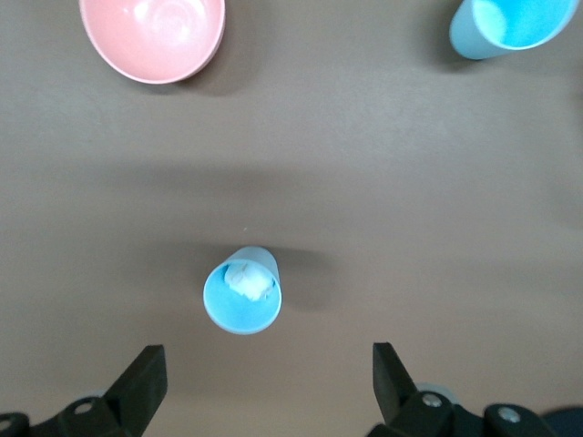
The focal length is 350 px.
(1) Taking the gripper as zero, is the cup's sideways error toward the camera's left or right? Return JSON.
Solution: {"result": "right"}
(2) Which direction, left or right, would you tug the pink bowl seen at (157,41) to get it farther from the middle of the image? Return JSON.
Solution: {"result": "left"}
